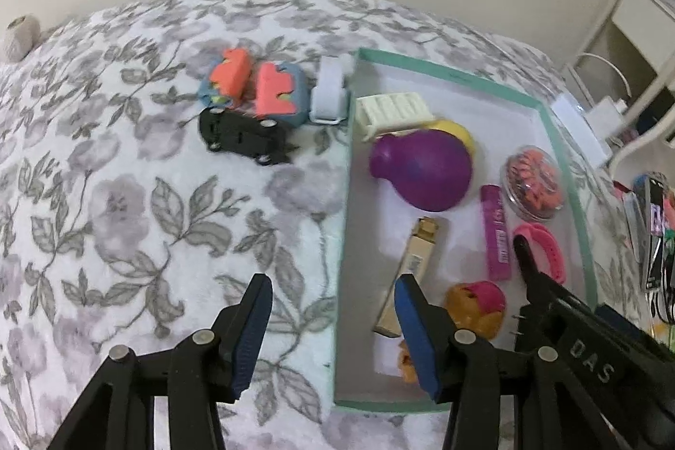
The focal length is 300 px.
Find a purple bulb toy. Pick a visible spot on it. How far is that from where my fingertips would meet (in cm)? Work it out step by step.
Where the fingertips would meet: pixel (330, 282), depth: about 13.1 cm
Purple bulb toy: pixel (429, 167), depth: about 17.6 cm
Ahead = object depth - fingertip depth = 17.6 - 13.1 = 4.5 cm
Right of the fingertips: about 6.1 cm
Down from the fingertips: about -5.9 cm
Straight-line distance = sqrt(ahead^2 + right^2 + down^2) = sqrt(4.5^2 + 6.1^2 + (-5.9)^2) = 9.6 cm
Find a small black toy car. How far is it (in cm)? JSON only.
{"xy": [230, 131], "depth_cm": 20.9}
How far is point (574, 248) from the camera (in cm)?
20.9
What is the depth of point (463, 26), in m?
0.383
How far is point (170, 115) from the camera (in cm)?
23.5
